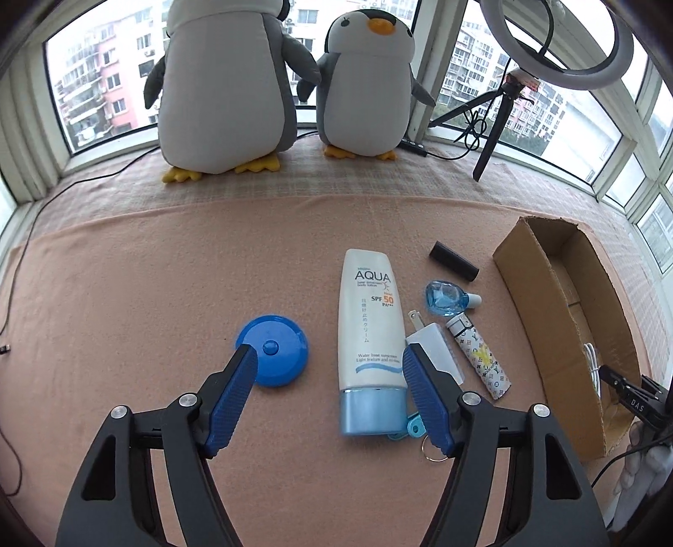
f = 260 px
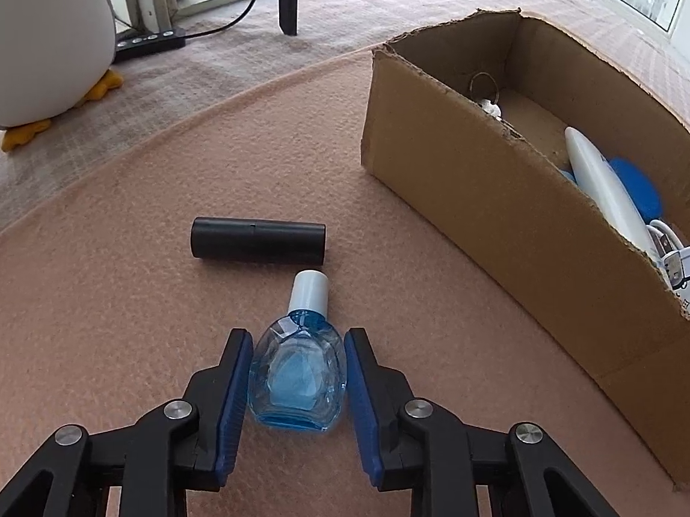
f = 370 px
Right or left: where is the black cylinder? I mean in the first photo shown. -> right
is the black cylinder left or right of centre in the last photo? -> left
